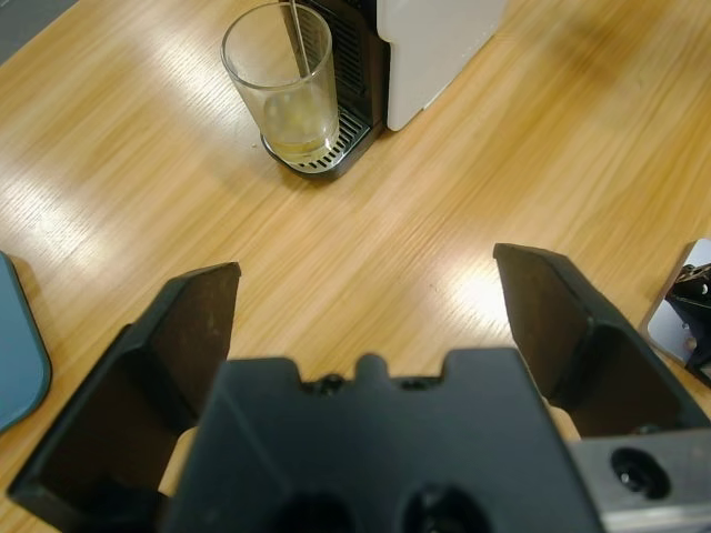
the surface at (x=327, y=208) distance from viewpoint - 30.4 centimeters
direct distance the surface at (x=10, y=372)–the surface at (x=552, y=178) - 51.0 centimeters
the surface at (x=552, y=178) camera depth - 30.6 centimeters
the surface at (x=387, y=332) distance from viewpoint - 27.7 centimeters
